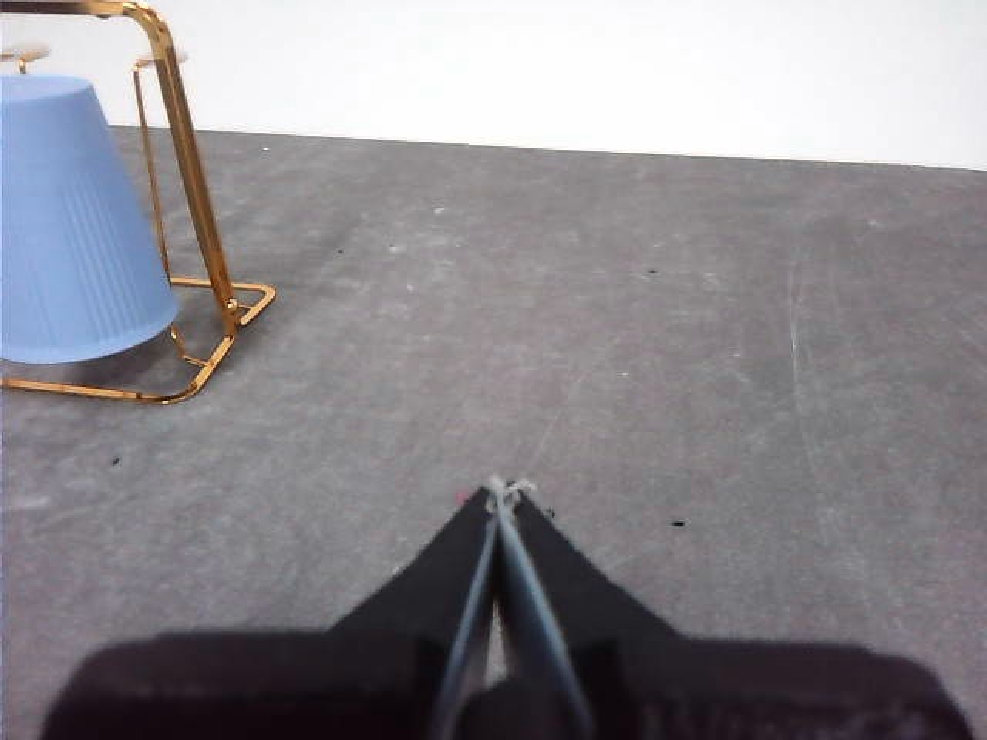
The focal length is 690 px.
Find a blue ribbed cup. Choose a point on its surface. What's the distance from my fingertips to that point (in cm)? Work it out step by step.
Where the fingertips would meet: pixel (504, 502), depth: about 13.4 cm
Blue ribbed cup: pixel (84, 284), depth: about 29.5 cm
Ahead = object depth - fingertip depth = 29.5 - 13.4 = 16.1 cm
Right of the fingertips: about -17.7 cm
Down from the fingertips: about -6.1 cm
Distance = sqrt(ahead^2 + right^2 + down^2) = sqrt(16.1^2 + (-17.7)^2 + (-6.1)^2) = 24.7 cm
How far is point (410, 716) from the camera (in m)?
0.05
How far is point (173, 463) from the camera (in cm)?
31.2
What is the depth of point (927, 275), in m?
0.49
